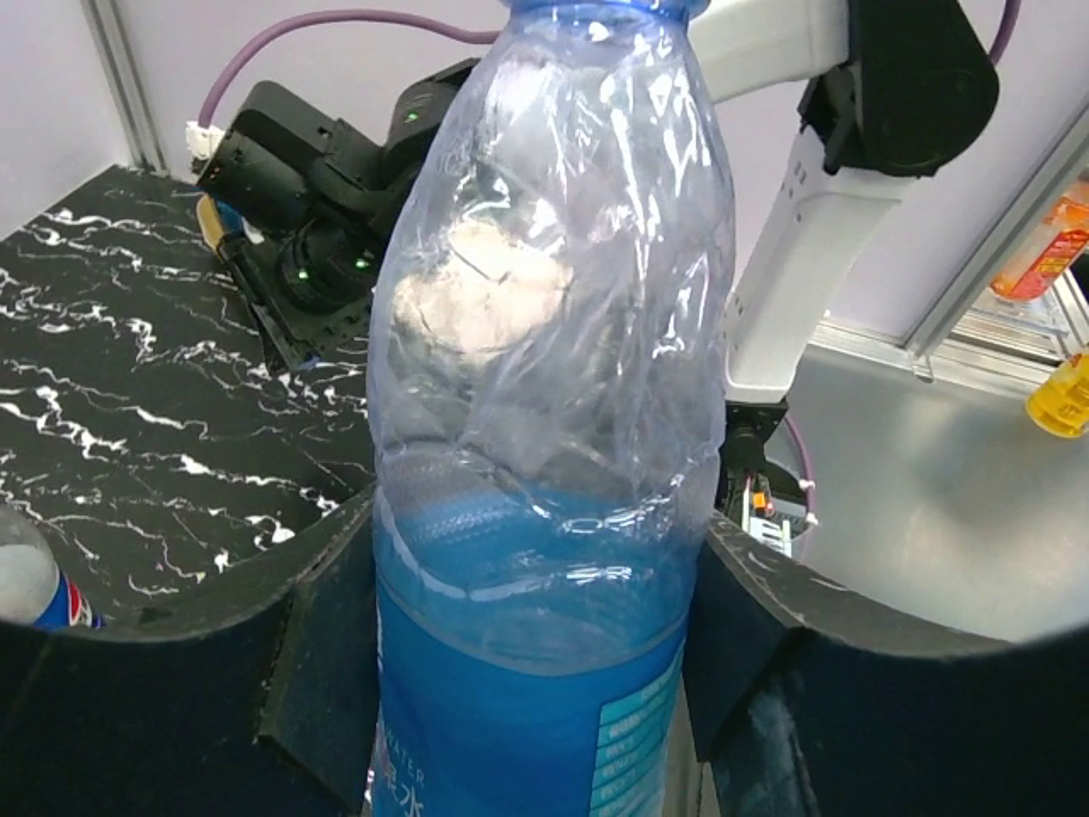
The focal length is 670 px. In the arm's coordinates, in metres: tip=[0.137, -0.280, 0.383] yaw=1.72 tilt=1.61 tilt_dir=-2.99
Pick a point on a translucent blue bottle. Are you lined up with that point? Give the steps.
Translucent blue bottle: at (550, 344)
Spot straight below the gripper: (538, 500)
Gap right in the picture: about -0.006 m
Gap up in the picture: about -0.020 m (as if seen from straight overhead; perspective puts the point's pixel above the landing spot)
Picture right, in the arm's axes = (cos(yaw), sin(yaw)) = (cos(1.72), sin(1.72)) = (-0.149, 0.989)
Picture up, in the arm's axes = (-sin(yaw), cos(yaw)) = (-0.989, -0.149)
Move = gap right * picture right + gap up * picture up = -0.006 * (-0.149, 0.989) + (-0.020) * (-0.989, -0.149) = (0.021, -0.003) m
Goal = tip + move = (0.137, -0.280) + (0.021, -0.003) = (0.158, -0.283) m
Distance to move = sqrt(0.021^2 + (-0.003)^2) = 0.021 m
Lined up (within 0.02 m)? 0.021 >= 0.02, so no
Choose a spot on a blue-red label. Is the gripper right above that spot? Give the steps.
Blue-red label: at (70, 608)
Spot straight below the gripper: (538, 500)
Gap right in the picture: about -0.227 m
Gap up in the picture: about 0.079 m (as if seen from straight overhead; perspective puts the point's pixel below the landing spot)
Picture right, in the arm's axes = (cos(yaw), sin(yaw)) = (cos(1.72), sin(1.72)) = (-0.149, 0.989)
Picture up, in the arm's axes = (-sin(yaw), cos(yaw)) = (-0.989, -0.149)
Move = gap right * picture right + gap up * picture up = -0.227 * (-0.149, 0.989) + 0.079 * (-0.989, -0.149) = (-0.044, -0.236) m
Goal = tip + move = (0.137, -0.280) + (-0.044, -0.236) = (0.093, -0.516) m
Distance to move = sqrt((-0.044)^2 + (-0.236)^2) = 0.240 m
Lined up (within 0.02 m)? 0.240 >= 0.02, so no
